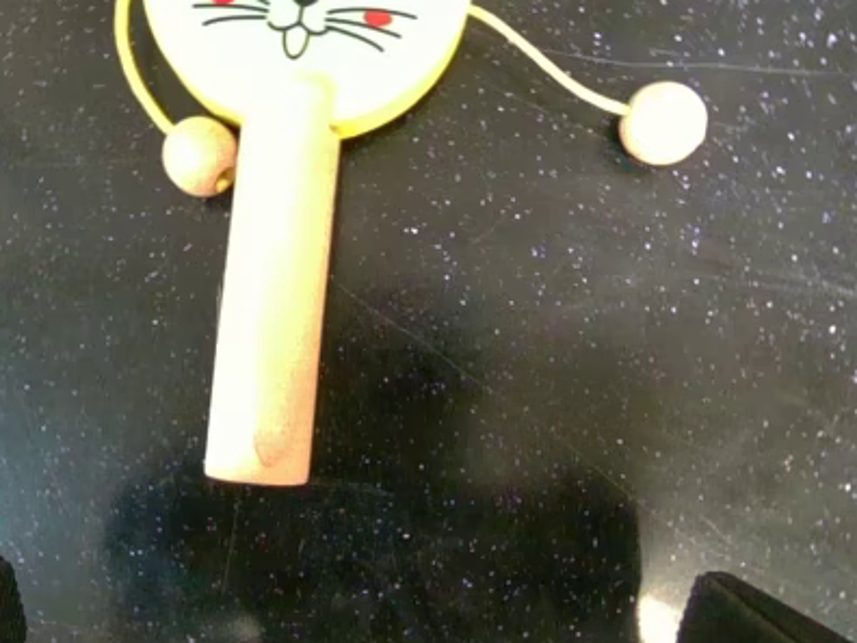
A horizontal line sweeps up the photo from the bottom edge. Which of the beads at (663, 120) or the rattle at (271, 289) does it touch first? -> the rattle
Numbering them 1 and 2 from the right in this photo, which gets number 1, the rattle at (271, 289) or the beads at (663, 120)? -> the beads
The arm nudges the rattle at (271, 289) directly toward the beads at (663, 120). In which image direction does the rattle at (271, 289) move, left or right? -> right
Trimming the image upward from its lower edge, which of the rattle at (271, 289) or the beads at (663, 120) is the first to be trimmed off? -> the rattle
